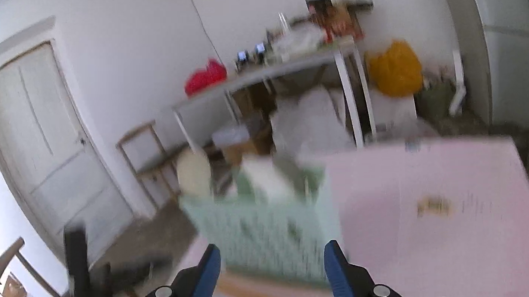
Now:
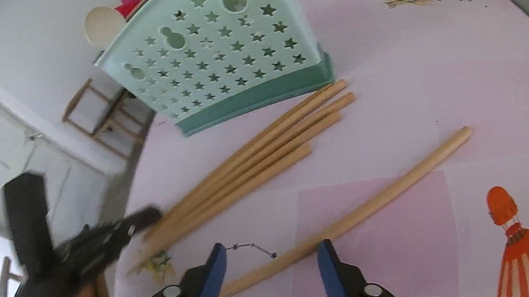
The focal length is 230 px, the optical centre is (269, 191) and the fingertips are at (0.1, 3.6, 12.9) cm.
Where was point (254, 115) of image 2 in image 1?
[279, 289]
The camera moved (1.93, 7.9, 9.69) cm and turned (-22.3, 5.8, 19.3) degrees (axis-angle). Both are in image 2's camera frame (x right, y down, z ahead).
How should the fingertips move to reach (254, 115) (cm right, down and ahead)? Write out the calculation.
Same point in image 1: (279, 289)
Lens distortion: too large to triangulate
Depth ≈ 20.5 cm
Right of the camera ≈ -1.4 cm
Down from the camera ≈ -7.1 cm
Offset = (right, down, depth) − fingertips = (-1.4, -7.1, 20.5) − (0.1, 3.6, 12.9) = (-1.5, -10.7, 7.6) cm
Between the fingers? no
